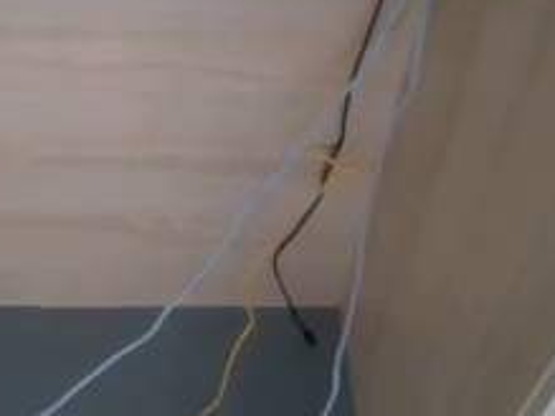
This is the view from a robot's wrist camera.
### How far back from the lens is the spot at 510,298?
Somewhere near 72.7 cm.

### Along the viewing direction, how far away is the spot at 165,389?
About 122.5 cm from the camera.

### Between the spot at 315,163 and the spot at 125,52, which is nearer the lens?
The closer one is the spot at 125,52.

